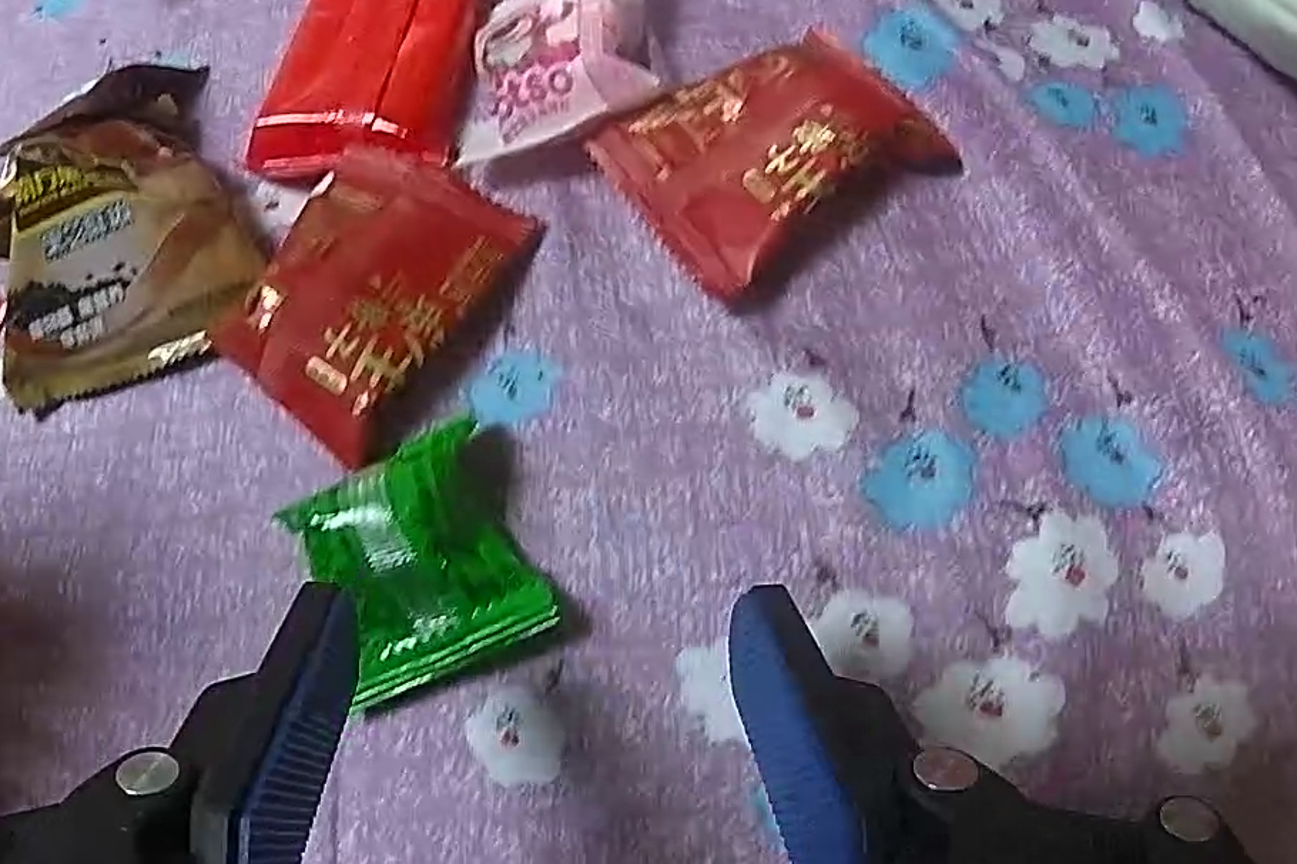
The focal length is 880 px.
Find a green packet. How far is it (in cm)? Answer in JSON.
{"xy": [424, 571], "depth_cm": 15.2}
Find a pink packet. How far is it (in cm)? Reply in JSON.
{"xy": [559, 64], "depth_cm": 19.5}
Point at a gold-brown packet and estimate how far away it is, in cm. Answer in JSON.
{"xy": [103, 264], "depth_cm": 19.3}
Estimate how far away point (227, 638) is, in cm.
16.7
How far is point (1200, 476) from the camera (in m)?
0.137
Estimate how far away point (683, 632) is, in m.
0.151
